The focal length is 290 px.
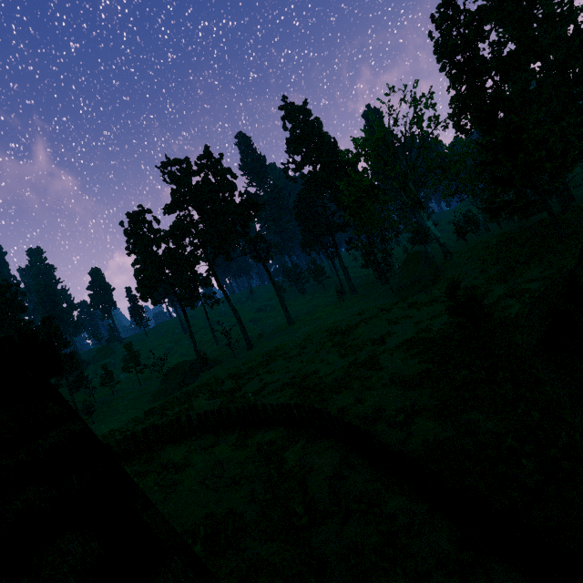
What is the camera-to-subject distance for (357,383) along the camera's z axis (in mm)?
16000

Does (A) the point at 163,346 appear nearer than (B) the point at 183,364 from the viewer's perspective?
No

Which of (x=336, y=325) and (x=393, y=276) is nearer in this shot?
(x=336, y=325)

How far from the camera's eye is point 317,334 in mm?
35969

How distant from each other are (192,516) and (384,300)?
119ft

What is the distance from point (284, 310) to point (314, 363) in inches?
1218

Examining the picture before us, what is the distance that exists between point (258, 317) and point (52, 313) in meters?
53.5

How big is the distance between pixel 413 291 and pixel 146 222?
43.9m

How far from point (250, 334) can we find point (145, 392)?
923 inches

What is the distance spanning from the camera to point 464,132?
3136cm

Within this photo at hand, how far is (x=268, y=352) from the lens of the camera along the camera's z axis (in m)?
38.4

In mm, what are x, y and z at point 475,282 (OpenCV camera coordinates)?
(17543, -827, 27859)

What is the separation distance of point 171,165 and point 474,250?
4770 cm

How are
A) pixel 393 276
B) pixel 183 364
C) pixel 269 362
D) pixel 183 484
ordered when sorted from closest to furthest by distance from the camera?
pixel 183 484 → pixel 269 362 → pixel 183 364 → pixel 393 276

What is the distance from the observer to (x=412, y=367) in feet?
49.3

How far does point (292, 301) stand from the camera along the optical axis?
78625 mm

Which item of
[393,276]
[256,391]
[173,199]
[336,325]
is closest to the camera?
[256,391]

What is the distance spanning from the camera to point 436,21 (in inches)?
1146

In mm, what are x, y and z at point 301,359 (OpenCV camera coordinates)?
(993, 6431, 27625)

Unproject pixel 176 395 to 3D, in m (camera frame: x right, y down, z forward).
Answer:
(-13.93, 12.61, 35.25)

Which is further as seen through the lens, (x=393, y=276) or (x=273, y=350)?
(x=393, y=276)

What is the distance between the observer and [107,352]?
254 feet

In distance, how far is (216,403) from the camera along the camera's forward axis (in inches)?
787
